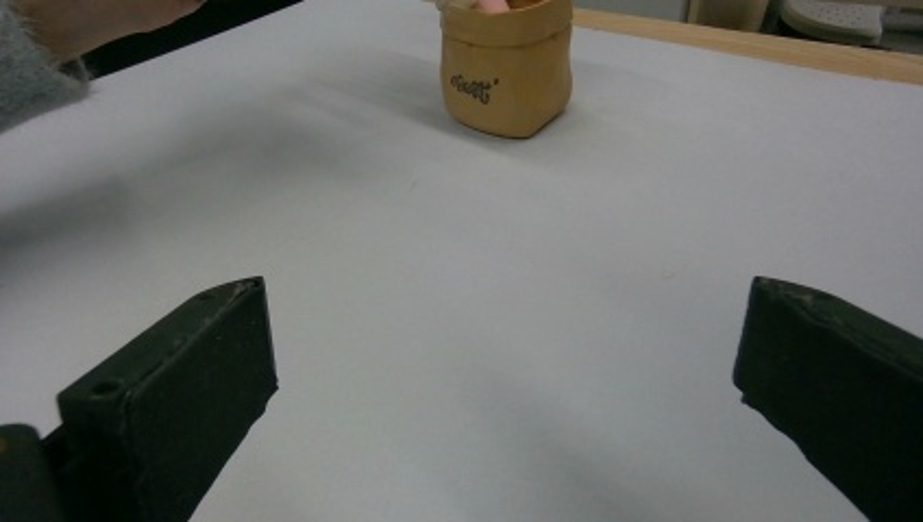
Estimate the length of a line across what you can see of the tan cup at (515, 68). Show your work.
Real span ≈ 7.9 cm
Edge pixels: (440, 68), (569, 68)
Apparent span = 569 − 440 = 129 px
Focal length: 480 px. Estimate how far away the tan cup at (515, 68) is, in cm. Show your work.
Depth = focal length × real span / apparent span = 480 × 7.9 / 129 = 29.4 cm
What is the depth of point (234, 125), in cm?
37.4
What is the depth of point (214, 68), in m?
0.475
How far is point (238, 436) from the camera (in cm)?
7.9
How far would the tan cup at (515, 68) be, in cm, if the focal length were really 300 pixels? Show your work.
Depth = focal length × real span / apparent span = 300 × 7.9 / 129 = 18.4 cm
